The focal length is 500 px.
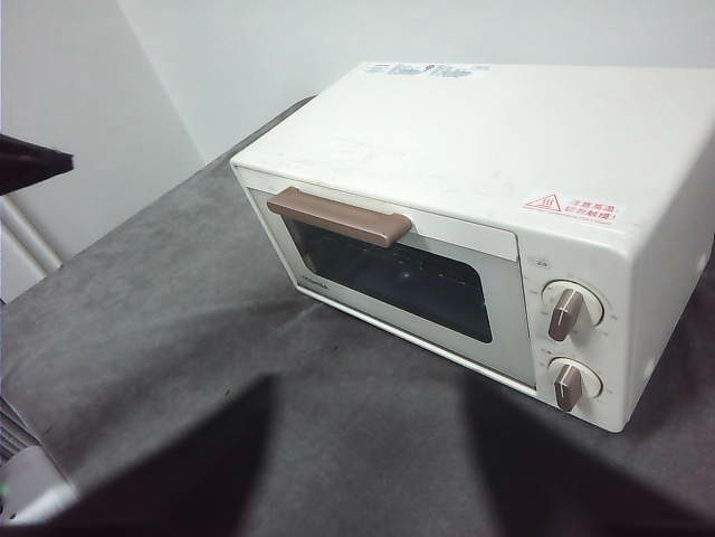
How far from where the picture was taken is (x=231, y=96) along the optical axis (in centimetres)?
130.7

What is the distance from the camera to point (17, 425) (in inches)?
23.06

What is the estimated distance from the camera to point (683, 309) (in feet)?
1.346

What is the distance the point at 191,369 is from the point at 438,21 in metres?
0.622

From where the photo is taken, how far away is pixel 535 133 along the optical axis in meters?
0.358

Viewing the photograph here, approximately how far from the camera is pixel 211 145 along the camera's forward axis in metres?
1.570

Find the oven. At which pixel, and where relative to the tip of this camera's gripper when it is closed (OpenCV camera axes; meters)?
(503, 134), offset (0.099, -0.126, 0.247)

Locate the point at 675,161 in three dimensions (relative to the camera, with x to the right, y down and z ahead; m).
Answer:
(0.180, -0.061, 0.296)

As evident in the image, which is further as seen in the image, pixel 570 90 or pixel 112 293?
pixel 112 293

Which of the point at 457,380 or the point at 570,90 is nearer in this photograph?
the point at 570,90

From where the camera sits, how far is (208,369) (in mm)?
567

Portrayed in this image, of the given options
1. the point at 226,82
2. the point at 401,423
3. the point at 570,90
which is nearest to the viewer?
the point at 570,90

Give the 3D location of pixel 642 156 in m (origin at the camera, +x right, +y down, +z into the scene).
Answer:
(0.167, -0.067, 0.307)

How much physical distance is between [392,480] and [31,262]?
1.402m

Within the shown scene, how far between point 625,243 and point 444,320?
0.191 m

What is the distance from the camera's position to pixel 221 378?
550mm

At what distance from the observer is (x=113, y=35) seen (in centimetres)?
138.2

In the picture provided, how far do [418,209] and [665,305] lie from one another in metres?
0.180
